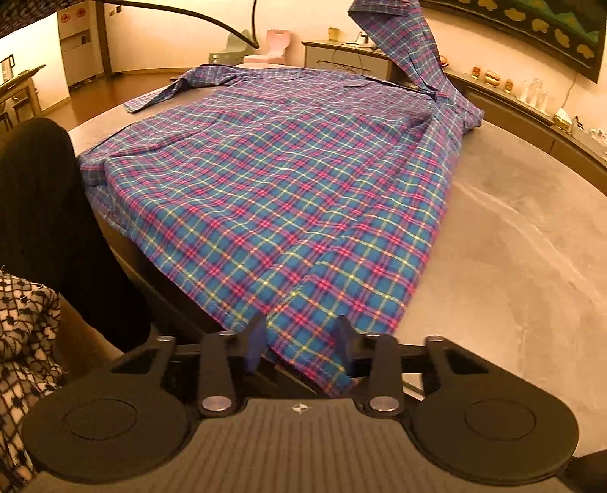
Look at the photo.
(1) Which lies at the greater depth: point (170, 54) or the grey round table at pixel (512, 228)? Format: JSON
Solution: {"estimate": "point (170, 54)"}
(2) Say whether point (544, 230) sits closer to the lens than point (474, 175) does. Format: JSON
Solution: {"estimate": true}
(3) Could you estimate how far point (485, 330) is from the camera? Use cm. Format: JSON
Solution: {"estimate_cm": 17.7}
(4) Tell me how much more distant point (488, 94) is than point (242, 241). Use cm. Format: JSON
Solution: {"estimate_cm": 91.4}
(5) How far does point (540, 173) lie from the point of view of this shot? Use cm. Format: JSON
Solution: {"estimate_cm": 37.5}
